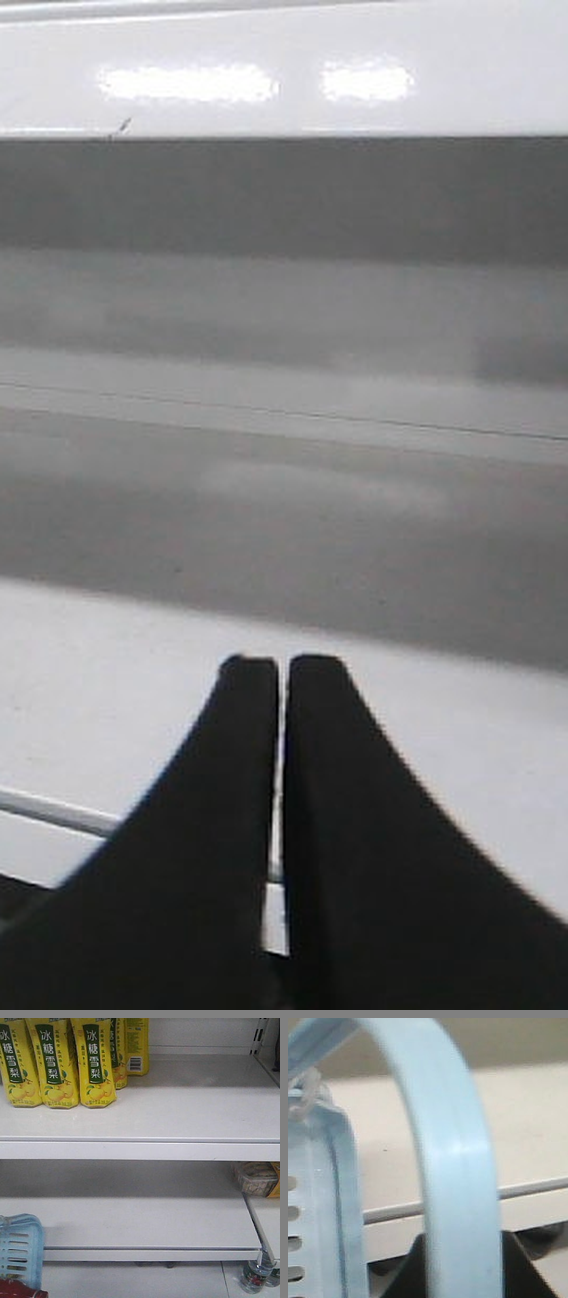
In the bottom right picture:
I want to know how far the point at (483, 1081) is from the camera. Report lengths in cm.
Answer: Approximately 49.8 cm
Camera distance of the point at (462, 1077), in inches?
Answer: Approximately 3.4 in
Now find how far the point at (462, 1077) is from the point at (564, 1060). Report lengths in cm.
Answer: Approximately 48.5 cm
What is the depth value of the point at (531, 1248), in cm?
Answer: Approximately 70.4 cm
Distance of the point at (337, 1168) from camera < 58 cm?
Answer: Yes
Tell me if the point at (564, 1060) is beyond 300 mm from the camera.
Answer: Yes
